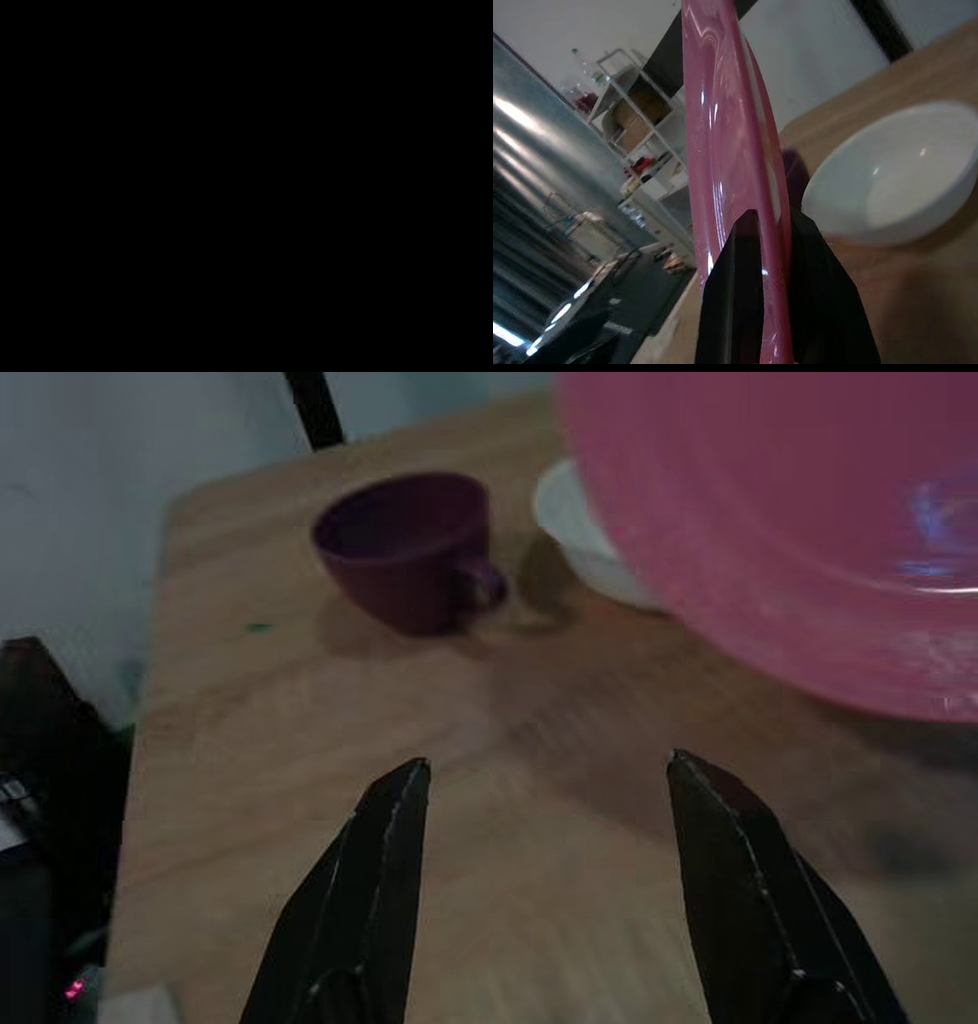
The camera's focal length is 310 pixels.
[request] What depth does the camera see pixel (885, 186) at (cm)? Round it. Spell it out.
[reply] Twenty-eight centimetres
[request] How far is pixel (885, 186) from pixel (868, 163) (cm)? Round it. Spell it out.
[reply] Three centimetres
[request] Is pixel (814, 253) further back in the scene than pixel (869, 145)? Return a boolean.
[reply] False
